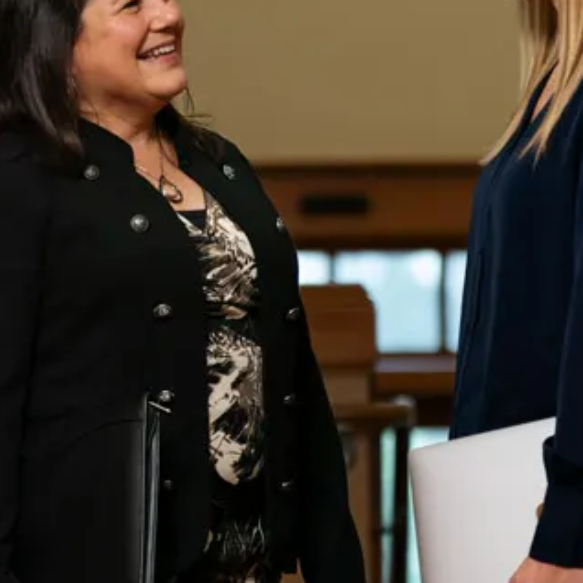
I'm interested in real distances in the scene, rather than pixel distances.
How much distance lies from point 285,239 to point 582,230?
748 millimetres

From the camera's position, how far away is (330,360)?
656 cm

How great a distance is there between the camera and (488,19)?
11104mm

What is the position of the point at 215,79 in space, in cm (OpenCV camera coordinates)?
(-20, -57, 1103)

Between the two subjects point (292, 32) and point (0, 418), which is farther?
point (292, 32)

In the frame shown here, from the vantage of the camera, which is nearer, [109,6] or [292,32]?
[109,6]

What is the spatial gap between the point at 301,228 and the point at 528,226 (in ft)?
24.7

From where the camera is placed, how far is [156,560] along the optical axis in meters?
3.92

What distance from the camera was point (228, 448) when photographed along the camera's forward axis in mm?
4077

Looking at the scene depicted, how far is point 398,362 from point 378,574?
5.11 metres

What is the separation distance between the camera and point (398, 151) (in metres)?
11.2

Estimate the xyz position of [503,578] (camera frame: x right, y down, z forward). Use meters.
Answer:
(0.19, 0.26, 3.73)

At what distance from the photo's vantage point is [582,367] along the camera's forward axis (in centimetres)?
353

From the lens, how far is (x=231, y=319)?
13.5ft

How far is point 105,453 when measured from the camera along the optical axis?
152 inches

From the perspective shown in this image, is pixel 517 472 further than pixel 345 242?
No

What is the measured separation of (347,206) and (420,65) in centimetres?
43

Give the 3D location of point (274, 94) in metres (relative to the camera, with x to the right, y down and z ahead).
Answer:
(-0.05, -0.53, 11.10)

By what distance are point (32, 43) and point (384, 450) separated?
796cm

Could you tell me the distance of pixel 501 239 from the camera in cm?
374

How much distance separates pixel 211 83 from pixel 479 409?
7241mm
